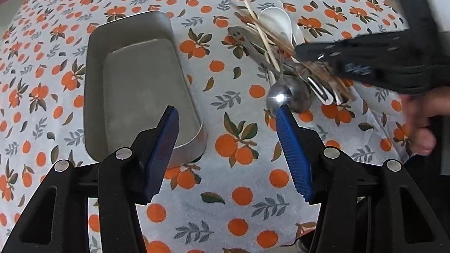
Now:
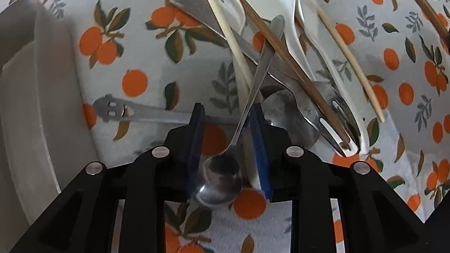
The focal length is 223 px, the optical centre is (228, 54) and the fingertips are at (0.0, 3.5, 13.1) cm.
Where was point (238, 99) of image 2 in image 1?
[271, 75]
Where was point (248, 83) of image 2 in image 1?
[277, 68]
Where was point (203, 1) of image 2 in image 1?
[251, 33]
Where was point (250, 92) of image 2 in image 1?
[278, 71]
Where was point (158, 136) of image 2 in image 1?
[230, 89]
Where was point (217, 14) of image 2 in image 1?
[263, 38]
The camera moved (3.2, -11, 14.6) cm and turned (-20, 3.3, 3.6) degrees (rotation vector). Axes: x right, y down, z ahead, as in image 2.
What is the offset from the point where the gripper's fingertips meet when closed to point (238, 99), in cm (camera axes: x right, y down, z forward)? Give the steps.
Same point in image 1: (271, 75)
Lens distortion: small
With the camera's turn undone = (271, 75) rotated by (20, -3.3, -3.6) degrees = (258, -6)
Disparity in y = -6 - 99 = -105 px
Pixels from centre = -6 - 54 = -60 px
Depth = (focal length · move down - pixels from centre · move ahead) / disparity = (223 · (-11) - (-60) · 14.6) / (-105) = (-2453 - (-876)) / (-105) = -1577 / (-105) = 15.0 cm
Right of the camera = (x - centre x) · depth / focal length = (238 - 228) · 15.0 / 223 = 0.7 cm
Down from the camera = (y - centre y) · depth / focal length = (99 - 54) · 15.0 / 223 = 3.0 cm
From the fingertips = (right, down, depth) - fingertips = (0.7, 3.0, 15.0) - (0.0, 3.5, 13.1) = (0.7, -0.5, 1.9) cm
Would closing now pinch that exact spot? no
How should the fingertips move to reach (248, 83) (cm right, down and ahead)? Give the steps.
Same point in image 1: (277, 68)
Lens distortion: small
With the camera's turn undone = (277, 68) rotated by (20, -3.3, -3.6) degrees = (264, -14)
Disparity in y = -14 - 83 = -97 px
Pixels from centre = -14 - 54 = -68 px
Depth = (focal length · move down - pixels from centre · move ahead) / disparity = (223 · (-11) - (-68) · 14.6) / (-97) = (-2453 - (-992.8)) / (-97) = -1460.2 / (-97) = 15.1 cm
Right of the camera = (x - centre x) · depth / focal length = (248 - 228) · 15.1 / 223 = 1.4 cm
Down from the camera = (y - centre y) · depth / focal length = (83 - 54) · 15.1 / 223 = 2.0 cm
From the fingertips = (right, down, depth) - fingertips = (1.4, 2.0, 15.1) - (0.0, 3.5, 13.1) = (1.4, -1.5, 2.0) cm
Would closing now pinch that exact spot? no
